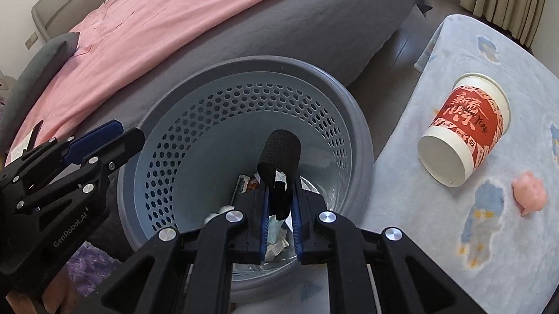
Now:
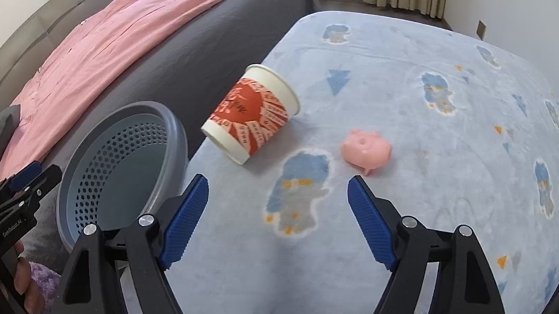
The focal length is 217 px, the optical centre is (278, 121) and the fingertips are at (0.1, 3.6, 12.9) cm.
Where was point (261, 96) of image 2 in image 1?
[497, 119]
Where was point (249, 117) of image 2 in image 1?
[487, 140]
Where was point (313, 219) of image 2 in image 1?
[489, 253]
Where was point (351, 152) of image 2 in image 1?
[527, 194]
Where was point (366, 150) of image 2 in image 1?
[536, 196]
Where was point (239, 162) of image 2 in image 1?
[444, 181]
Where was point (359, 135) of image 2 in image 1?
[533, 179]
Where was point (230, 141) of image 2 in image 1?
[469, 164]
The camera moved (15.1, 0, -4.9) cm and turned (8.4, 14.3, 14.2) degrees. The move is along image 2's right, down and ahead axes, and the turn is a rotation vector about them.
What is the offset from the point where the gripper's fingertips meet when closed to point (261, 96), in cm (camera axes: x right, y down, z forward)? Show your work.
Same point in image 1: (497, 119)
Lens distortion: too large to triangulate
Estimated depth ~ 19.2 cm
Right of the camera = (x - centre x) * depth / focal length = (261 - 278) * 19.2 / 217 = -1.5 cm
Down from the camera = (y - centre y) * depth / focal length = (96 - 121) * 19.2 / 217 = -2.2 cm
Offset = (right, down, depth) - fingertips = (-1.5, -2.2, 19.2) - (0.1, 3.6, 12.9) = (-1.6, -5.8, 6.3) cm
Would closing now pinch that exact spot? no
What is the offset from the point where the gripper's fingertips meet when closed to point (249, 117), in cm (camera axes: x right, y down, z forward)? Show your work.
Same point in image 1: (487, 140)
Lens distortion: too large to triangulate
Estimated depth ~ 18.7 cm
Right of the camera = (x - centre x) * depth / focal length = (249 - 278) * 18.7 / 217 = -2.5 cm
Down from the camera = (y - centre y) * depth / focal length = (117 - 121) * 18.7 / 217 = -0.3 cm
Offset = (right, down, depth) - fingertips = (-2.5, -0.3, 18.7) - (0.1, 3.6, 12.9) = (-2.6, -3.9, 5.8) cm
Would closing now pinch that exact spot? no
